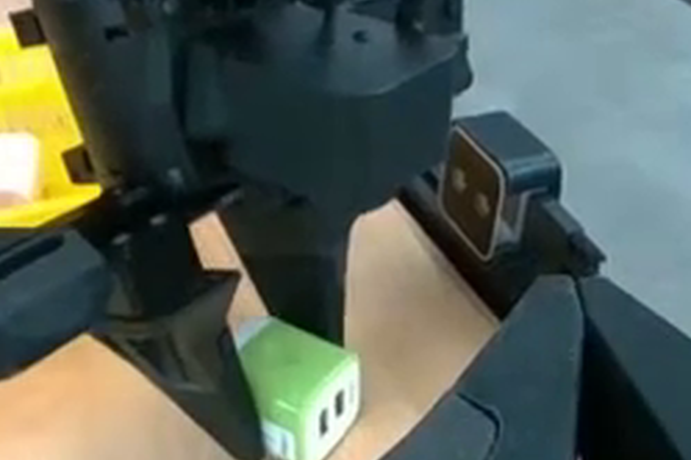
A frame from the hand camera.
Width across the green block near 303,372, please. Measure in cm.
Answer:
Best guess: 3.3 centimetres.
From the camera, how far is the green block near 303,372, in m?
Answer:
0.277 metres or so.
